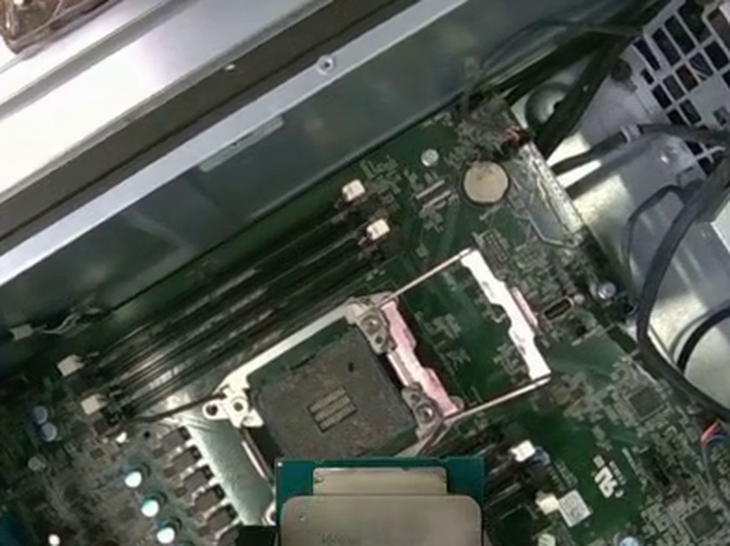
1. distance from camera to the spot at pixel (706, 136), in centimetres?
Estimated at 32.2 cm.
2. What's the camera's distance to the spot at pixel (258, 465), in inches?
It's roughly 12.7 in from the lens.
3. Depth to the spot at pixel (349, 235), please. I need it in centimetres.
That's 33.6 cm.
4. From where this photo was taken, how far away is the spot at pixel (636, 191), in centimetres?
Close to 35.7 cm.
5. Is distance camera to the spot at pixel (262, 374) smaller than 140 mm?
no
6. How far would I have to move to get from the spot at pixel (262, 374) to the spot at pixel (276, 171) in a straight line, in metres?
Somewhere around 0.097 m.
